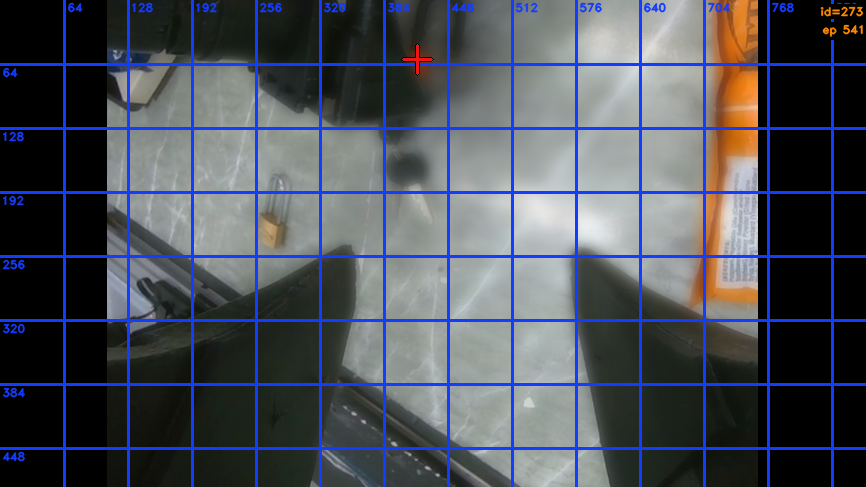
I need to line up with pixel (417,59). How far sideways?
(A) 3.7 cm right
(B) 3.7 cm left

B

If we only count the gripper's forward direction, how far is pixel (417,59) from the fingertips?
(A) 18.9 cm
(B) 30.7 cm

A

